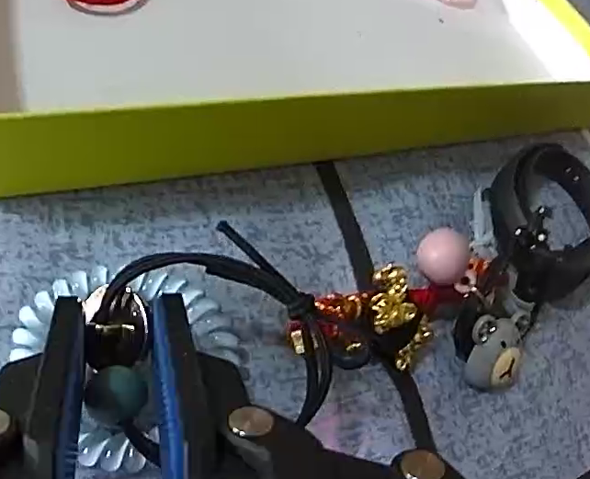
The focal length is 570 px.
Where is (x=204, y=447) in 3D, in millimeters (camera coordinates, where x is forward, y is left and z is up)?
(76, 11, -30)

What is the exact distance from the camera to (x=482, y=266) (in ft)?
0.503

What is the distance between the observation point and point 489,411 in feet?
0.507

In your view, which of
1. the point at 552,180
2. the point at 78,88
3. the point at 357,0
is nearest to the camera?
the point at 78,88

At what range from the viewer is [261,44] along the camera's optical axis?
8.06 inches

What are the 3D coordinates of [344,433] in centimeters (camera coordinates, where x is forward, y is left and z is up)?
(13.8, -1.5, -4.9)

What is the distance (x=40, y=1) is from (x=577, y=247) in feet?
0.713

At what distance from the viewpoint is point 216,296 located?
5.82 inches

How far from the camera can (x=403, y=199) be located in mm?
186

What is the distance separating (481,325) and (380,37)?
5.26 inches

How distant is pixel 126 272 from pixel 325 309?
0.167 ft

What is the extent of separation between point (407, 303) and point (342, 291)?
25 millimetres

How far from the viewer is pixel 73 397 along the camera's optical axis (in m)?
0.084

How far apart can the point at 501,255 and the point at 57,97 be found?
0.143 m

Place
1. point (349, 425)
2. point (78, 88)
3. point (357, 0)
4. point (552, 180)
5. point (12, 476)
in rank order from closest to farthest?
point (12, 476)
point (349, 425)
point (78, 88)
point (552, 180)
point (357, 0)

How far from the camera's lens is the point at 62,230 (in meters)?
0.142

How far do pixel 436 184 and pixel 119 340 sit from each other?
4.85 inches

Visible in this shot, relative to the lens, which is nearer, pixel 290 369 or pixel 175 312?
pixel 175 312

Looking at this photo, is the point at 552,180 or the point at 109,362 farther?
the point at 552,180

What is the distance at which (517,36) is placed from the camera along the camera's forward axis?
276mm

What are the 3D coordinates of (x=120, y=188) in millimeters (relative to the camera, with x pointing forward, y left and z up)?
(154, 49, 14)

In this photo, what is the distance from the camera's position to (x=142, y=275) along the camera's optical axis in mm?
137

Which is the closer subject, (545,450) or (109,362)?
(109,362)
